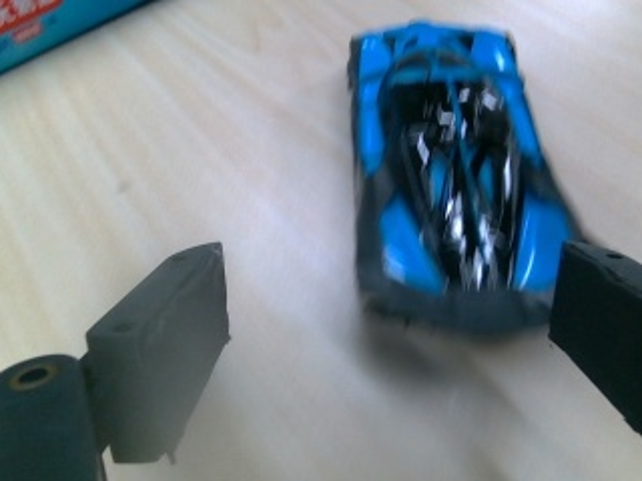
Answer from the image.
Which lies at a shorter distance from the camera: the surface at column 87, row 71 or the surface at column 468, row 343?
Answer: surface at column 468, row 343
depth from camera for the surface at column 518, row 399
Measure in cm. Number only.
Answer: 12.3
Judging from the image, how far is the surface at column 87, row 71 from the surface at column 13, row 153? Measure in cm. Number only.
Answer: 5.5
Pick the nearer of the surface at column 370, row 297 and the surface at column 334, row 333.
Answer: surface at column 370, row 297
